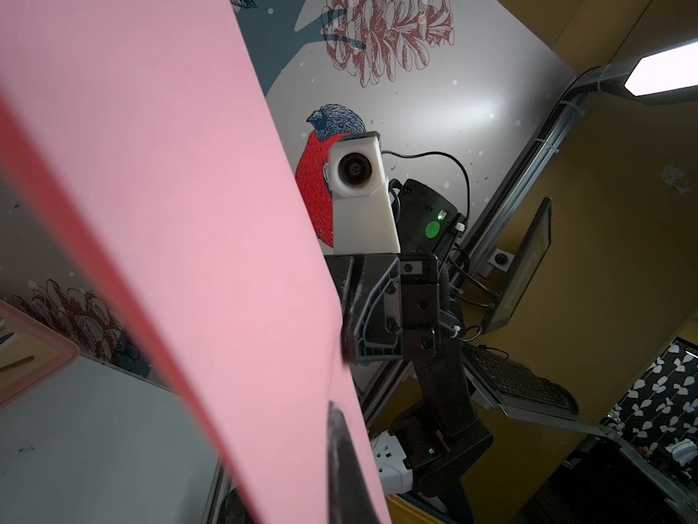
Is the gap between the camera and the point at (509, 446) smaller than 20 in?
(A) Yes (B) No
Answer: (B)
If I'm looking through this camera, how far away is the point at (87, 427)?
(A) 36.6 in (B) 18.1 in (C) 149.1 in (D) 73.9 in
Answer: (B)
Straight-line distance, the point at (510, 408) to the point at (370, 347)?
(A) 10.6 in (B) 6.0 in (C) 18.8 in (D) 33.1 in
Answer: (C)
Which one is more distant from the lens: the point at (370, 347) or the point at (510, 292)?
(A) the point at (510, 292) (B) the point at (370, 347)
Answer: (A)
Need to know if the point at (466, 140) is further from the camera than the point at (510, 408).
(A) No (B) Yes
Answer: (B)
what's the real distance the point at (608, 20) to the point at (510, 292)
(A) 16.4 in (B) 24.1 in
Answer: (B)
